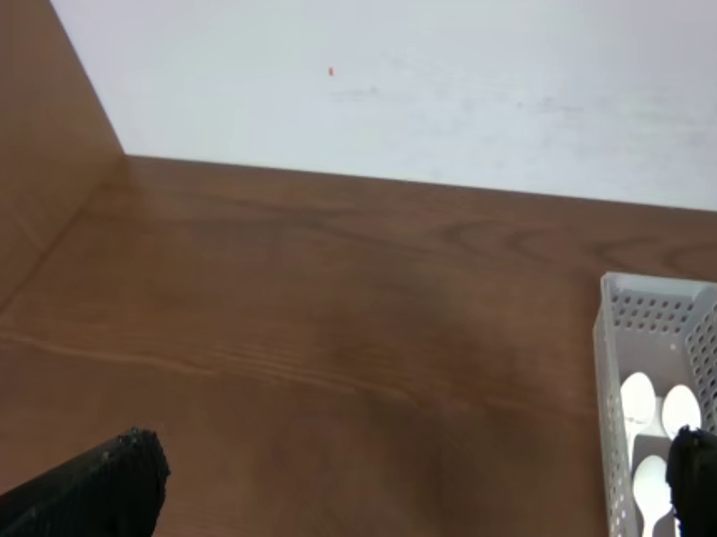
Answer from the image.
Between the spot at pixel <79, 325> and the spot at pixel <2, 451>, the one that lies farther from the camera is the spot at pixel <79, 325>.
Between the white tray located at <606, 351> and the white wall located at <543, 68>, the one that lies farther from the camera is the white wall.
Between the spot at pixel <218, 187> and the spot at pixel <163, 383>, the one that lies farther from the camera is the spot at pixel <218, 187>.
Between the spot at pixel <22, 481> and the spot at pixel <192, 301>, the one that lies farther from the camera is the spot at pixel <192, 301>.
